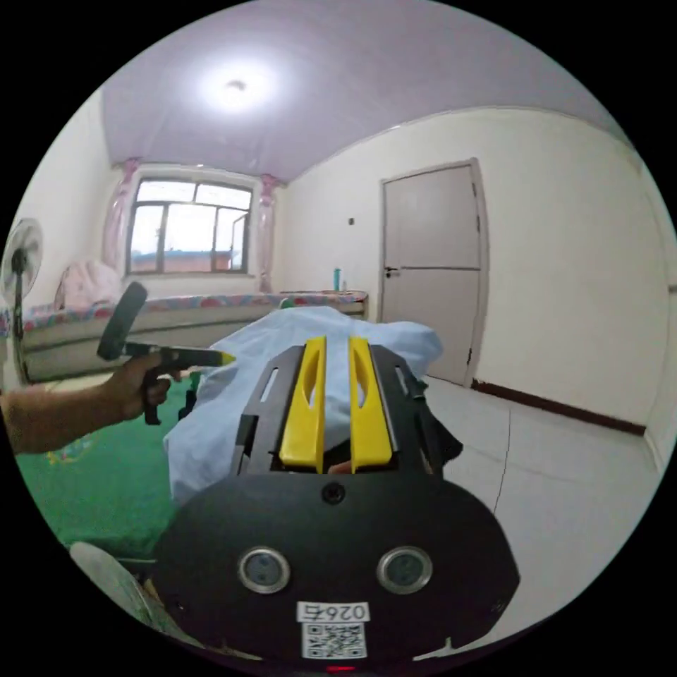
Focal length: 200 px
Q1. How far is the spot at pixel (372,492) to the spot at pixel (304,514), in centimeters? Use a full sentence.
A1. The spot at pixel (304,514) lies at a distance from the spot at pixel (372,492) of about 2cm.

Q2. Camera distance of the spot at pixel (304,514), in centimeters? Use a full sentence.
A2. The range from the camera to the spot at pixel (304,514) is 4cm.

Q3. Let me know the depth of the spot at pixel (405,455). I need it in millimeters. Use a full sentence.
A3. The camera is separated from the spot at pixel (405,455) by 60mm.

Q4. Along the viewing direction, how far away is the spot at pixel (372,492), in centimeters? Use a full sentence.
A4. The camera is separated from the spot at pixel (372,492) by 4cm.

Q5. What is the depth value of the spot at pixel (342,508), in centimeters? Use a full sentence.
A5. The z-distance from the camera to the spot at pixel (342,508) is 4cm.

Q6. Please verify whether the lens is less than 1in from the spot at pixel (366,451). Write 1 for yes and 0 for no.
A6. 0

